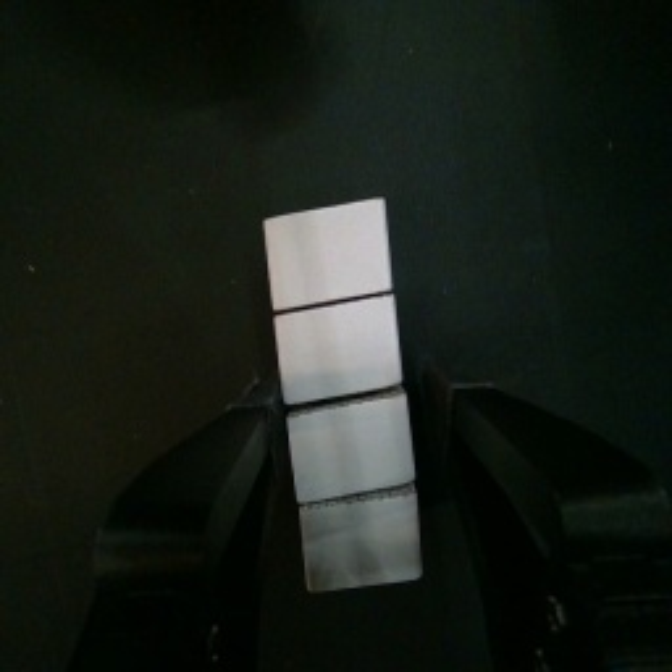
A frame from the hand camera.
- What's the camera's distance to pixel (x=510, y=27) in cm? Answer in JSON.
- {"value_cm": 15.3}
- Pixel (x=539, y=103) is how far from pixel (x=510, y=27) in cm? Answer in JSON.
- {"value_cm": 2.4}
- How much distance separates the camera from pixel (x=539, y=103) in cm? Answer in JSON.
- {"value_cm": 15.4}
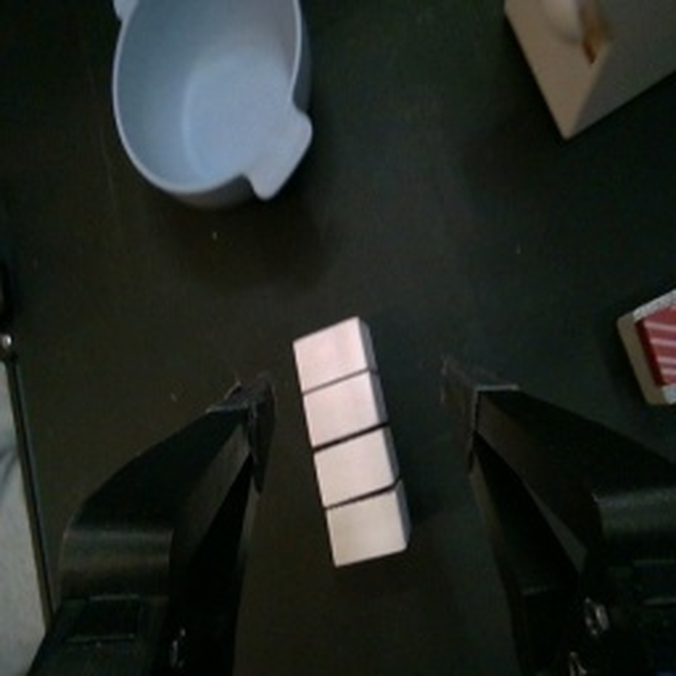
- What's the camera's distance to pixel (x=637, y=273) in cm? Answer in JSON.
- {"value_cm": 22.9}
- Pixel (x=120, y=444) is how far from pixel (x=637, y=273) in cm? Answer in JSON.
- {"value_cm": 34.2}
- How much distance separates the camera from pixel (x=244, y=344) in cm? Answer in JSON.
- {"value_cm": 28.2}
